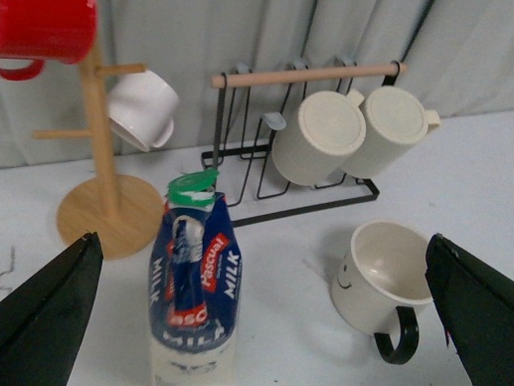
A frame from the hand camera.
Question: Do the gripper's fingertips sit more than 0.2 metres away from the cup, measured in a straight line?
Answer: yes

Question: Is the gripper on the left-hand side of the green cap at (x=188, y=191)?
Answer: no

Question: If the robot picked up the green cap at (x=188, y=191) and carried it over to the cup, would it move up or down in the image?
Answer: down

